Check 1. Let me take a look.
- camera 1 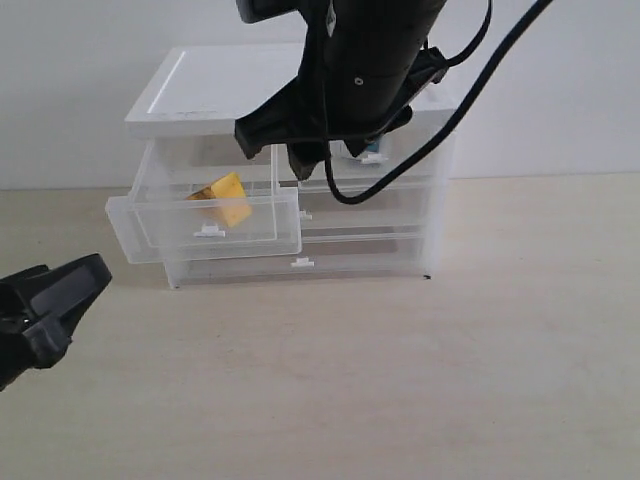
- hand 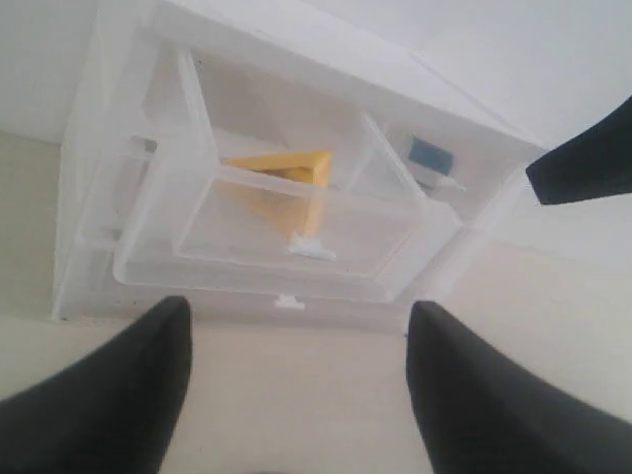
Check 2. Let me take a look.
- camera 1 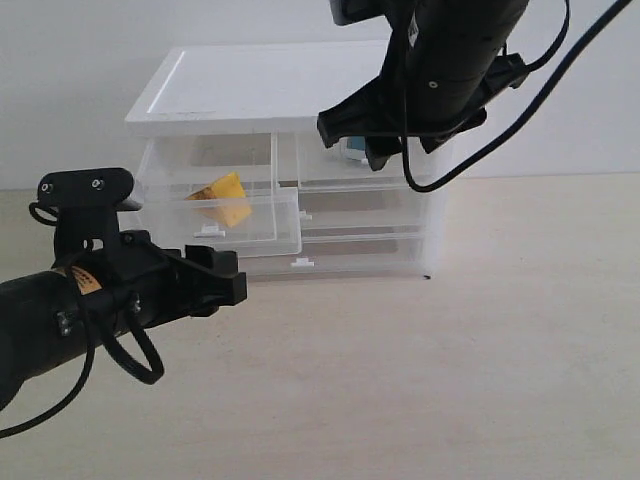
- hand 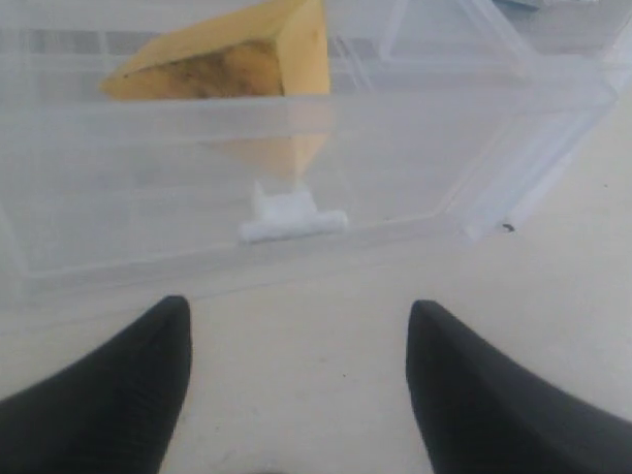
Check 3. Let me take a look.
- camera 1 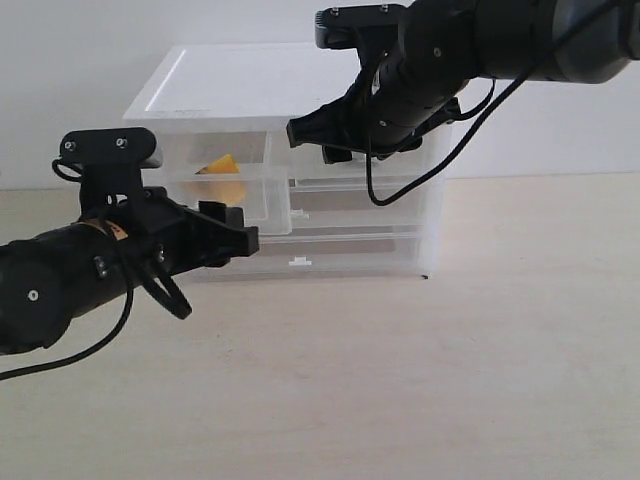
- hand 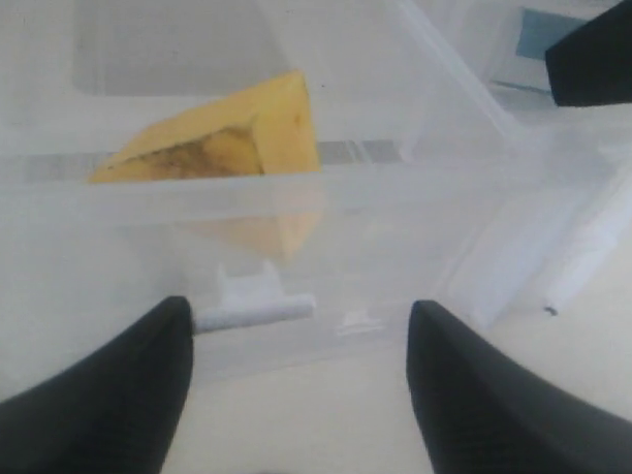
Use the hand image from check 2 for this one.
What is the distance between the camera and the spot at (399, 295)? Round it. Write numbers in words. Thirty-two centimetres.
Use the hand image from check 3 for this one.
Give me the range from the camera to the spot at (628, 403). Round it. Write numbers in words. Thirty-two centimetres.
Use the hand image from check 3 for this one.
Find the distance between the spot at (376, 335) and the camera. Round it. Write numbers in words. Thirty-one centimetres.
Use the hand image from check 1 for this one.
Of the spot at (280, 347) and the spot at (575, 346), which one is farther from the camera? The spot at (575, 346).
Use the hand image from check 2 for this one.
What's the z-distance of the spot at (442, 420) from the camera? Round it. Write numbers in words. Ten centimetres.
